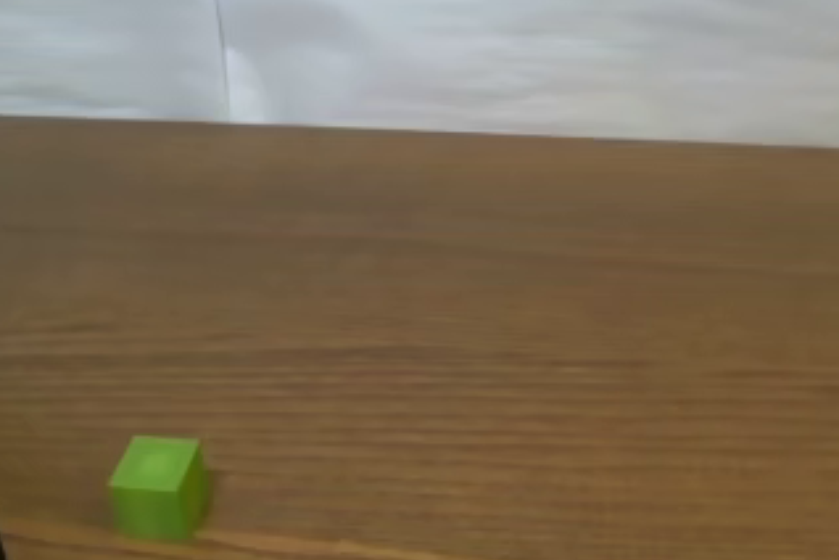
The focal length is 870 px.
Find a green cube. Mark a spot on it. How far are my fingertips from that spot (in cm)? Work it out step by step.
Where the fingertips would meet: pixel (423, 549), depth ≈ 9.9 cm
Green cube: pixel (156, 484), depth ≈ 30.4 cm
Ahead = object depth - fingertip depth = 30.4 - 9.9 = 20.5 cm
Right of the fingertips ≈ -9.3 cm
Down from the fingertips ≈ 4.0 cm
Straight-line distance = √(ahead² + right² + down²) = √(20.5² + (-9.3)² + 4.0²) = 22.9 cm
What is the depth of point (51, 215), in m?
0.54
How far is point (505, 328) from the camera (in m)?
0.43
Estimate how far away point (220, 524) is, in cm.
32.5
